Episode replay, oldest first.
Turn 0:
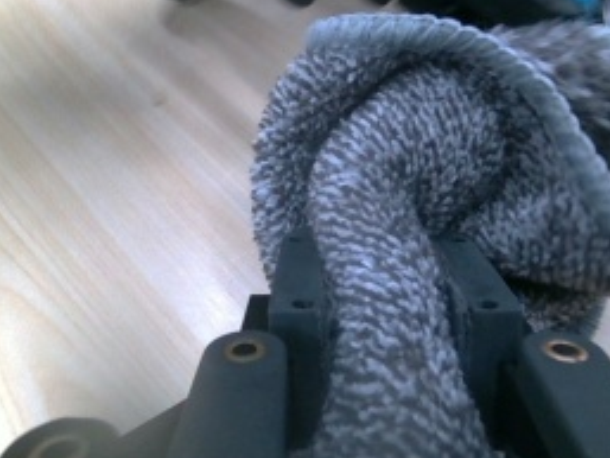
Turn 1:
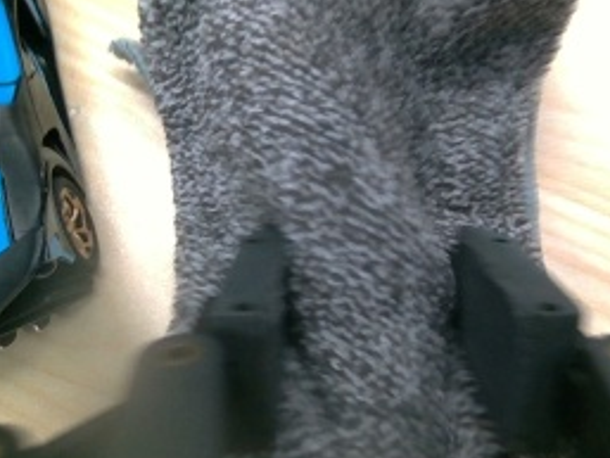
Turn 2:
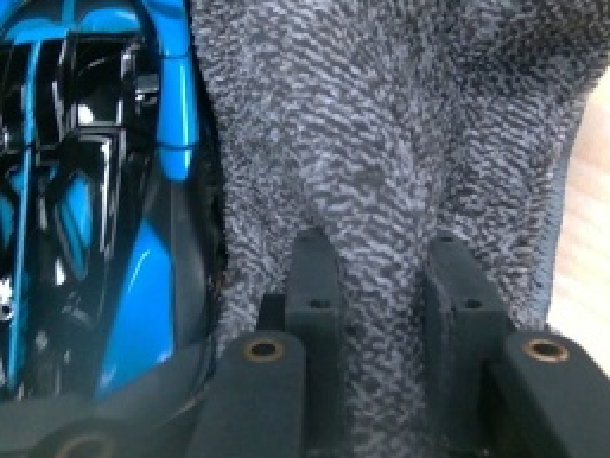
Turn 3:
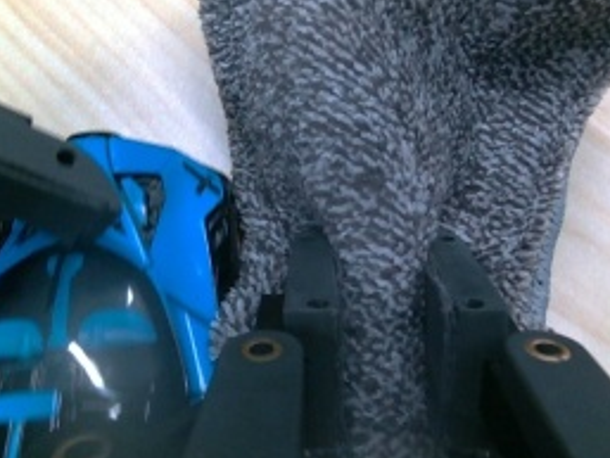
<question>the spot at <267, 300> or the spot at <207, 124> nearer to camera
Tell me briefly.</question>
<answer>The spot at <267, 300>, by the look of it.</answer>
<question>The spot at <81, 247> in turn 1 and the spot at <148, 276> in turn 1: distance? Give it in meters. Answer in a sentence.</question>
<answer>I get 0.017 metres.</answer>
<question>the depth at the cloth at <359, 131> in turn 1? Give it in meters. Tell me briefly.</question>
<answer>0.082 metres or so.</answer>
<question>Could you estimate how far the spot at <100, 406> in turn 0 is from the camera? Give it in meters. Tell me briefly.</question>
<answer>About 0.139 metres from the camera.</answer>
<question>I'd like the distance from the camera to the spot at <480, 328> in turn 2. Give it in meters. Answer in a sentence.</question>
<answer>The camera is 0.066 metres from the spot at <480, 328> in turn 2.</answer>
